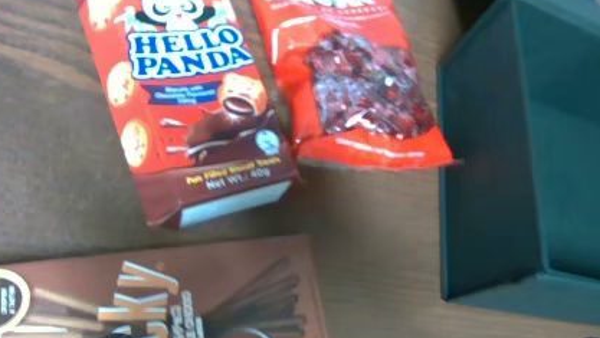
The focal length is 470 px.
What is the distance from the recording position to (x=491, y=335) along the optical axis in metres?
0.271

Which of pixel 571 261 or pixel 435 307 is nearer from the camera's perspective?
pixel 435 307

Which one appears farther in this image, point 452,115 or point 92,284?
point 452,115

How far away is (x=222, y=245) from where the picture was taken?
0.223 meters

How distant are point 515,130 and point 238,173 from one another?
0.496ft

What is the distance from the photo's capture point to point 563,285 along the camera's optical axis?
0.684 ft

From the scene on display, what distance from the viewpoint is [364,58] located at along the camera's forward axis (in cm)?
28.4

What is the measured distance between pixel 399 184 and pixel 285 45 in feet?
0.363

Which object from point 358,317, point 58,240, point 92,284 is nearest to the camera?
point 92,284

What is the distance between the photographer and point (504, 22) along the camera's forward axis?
0.284 meters

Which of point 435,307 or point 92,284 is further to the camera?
point 435,307

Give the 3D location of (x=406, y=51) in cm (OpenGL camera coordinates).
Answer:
(6.8, 7.5, -29.8)

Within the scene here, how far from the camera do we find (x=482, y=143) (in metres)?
0.274

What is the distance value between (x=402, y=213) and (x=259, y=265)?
10.7 centimetres

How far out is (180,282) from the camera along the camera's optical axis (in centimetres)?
21.0

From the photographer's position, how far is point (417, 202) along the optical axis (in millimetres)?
296

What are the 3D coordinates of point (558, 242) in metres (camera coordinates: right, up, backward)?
(0.187, -0.053, -0.316)

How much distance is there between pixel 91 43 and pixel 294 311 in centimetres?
16.6

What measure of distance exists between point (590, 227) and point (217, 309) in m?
0.285

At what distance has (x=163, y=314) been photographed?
203 mm

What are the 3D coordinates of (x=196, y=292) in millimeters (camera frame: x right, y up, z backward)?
(-45, -55, -210)

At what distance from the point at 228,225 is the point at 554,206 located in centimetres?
24.0

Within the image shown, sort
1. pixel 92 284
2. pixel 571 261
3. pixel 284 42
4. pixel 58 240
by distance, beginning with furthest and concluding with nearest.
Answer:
pixel 571 261
pixel 284 42
pixel 58 240
pixel 92 284
